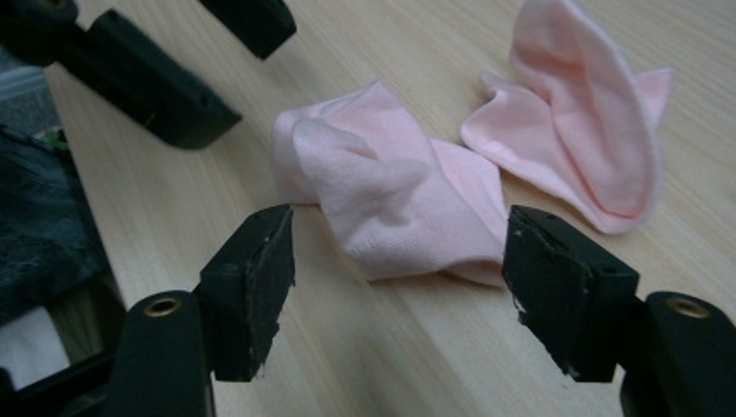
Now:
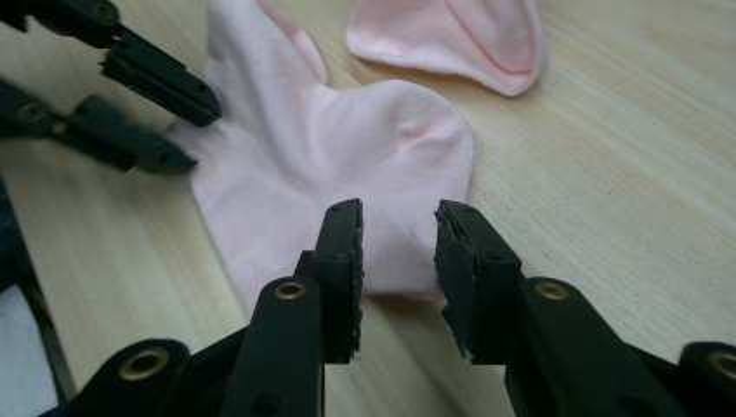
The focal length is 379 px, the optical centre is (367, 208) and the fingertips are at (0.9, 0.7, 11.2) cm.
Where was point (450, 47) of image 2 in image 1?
[558, 173]
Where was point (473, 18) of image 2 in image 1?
[586, 154]
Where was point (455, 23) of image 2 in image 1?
[559, 150]
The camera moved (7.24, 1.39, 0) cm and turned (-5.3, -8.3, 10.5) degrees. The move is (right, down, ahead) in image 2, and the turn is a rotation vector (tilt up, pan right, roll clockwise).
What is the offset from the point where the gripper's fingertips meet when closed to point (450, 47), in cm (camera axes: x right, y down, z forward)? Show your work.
In image 1: (558, 173)
Lens distortion: small
With the camera's turn undone = (558, 173) rotated by (5.3, 8.3, -10.5) degrees = (623, 89)
Parallax in x = 623 - 450 = 173 px
Pixels from centre = 623 - 367 = 256 px
Depth = (focal length * move right - pixels from centre * move ahead) / parallax = (379 * 7.24 - 256 * 0) / 173 = (2743.96 - 0) / 173 = 2743.96 / 173 = 15.9 cm
Right of the camera = (x - centre x) * depth / focal length = (450 - 367) * 15.9 / 379 = 3.5 cm
Down from the camera = (y - centre y) * depth / focal length = (47 - 208) * 15.9 / 379 = -6.8 cm
Offset = (right, down, depth) - fingertips = (3.5, -6.8, 15.9) - (0.9, 0.7, 11.2) = (2.6, -7.5, 4.7) cm
If I closed now, would that point be between the fingertips? no
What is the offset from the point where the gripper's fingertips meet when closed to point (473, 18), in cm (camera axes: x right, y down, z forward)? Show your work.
In image 1: (586, 154)
Lens distortion: small
With the camera's turn undone = (586, 154) rotated by (5.3, 8.3, -10.5) degrees = (654, 60)
Parallax in x = 654 - 473 = 181 px
Pixels from centre = 654 - 367 = 287 px
Depth = (focal length * move right - pixels from centre * move ahead) / parallax = (379 * 7.24 - 287 * 0) / 181 = (2743.96 - 0) / 181 = 2743.96 / 181 = 15.2 cm
Right of the camera = (x - centre x) * depth / focal length = (473 - 367) * 15.2 / 379 = 4.3 cm
Down from the camera = (y - centre y) * depth / focal length = (18 - 208) * 15.2 / 379 = -7.6 cm
Offset = (right, down, depth) - fingertips = (4.3, -7.6, 15.2) - (0.9, 0.7, 11.2) = (3.4, -8.3, 4.0) cm
If I closed now, would that point be between the fingertips? no
